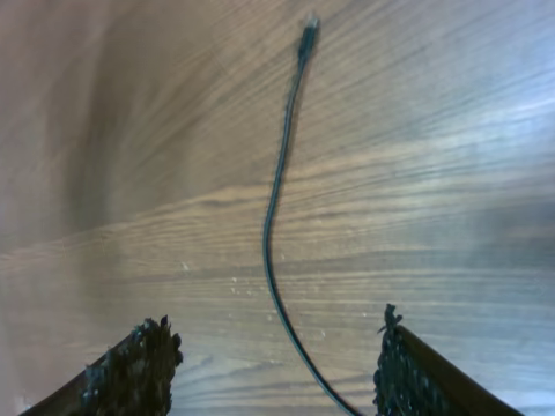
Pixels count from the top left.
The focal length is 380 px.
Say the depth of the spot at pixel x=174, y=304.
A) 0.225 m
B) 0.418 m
B)
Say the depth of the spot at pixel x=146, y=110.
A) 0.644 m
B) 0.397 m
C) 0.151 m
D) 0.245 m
B)
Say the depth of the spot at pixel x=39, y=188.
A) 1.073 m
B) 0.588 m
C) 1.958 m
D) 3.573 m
B)
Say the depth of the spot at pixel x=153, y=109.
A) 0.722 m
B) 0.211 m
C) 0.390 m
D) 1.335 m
C)
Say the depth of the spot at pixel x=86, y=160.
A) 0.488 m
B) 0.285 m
A)
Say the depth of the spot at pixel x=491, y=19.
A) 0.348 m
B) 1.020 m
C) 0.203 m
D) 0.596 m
C)
